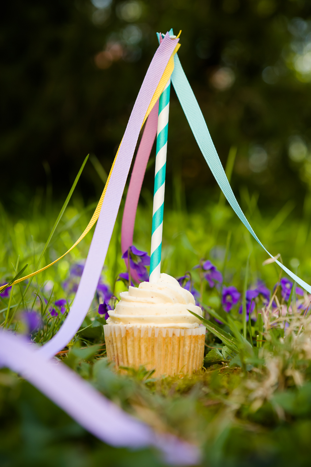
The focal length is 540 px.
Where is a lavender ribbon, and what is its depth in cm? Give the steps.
Location: (110, 203)
Edges: (50, 357), (169, 35)
Size in the image = √((169 - 50)² + (357 - 35)²) = 343 px
True size ≈ 22.6 cm
Depth = focal length · true size / size in the image = 540 · 22.6 / 343 = 35.6 cm
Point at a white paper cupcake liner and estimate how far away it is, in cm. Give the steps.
Location: (156, 348)
Edges: (106, 343), (203, 352)
Size in the image = √((203 - 106)² + (352 - 343)²) = 97 px
True size ≈ 6.4 cm
Depth = focal length · true size / size in the image = 540 · 6.4 / 97 = 35.6 cm
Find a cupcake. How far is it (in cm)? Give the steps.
Location: (156, 329)
Edges: (109, 314), (203, 344)
Size in the image = √((203 - 109)² + (344 - 314)²) = 99 px
True size ≈ 6.5 cm
Depth = focal length · true size / size in the image = 540 · 6.5 / 99 = 35.5 cm
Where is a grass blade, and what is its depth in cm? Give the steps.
Location: (62, 211)
Edges: (29, 281), (87, 156)
Size in the image = √((87 - 29)² + (281 - 156)²) = 138 px
True size ≈ 9.7 cm
Depth = focal length · true size / size in the image = 540 · 9.7 / 138 = 38.0 cm
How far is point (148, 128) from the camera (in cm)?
42.9
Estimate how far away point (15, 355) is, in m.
0.266
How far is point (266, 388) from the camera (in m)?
0.295
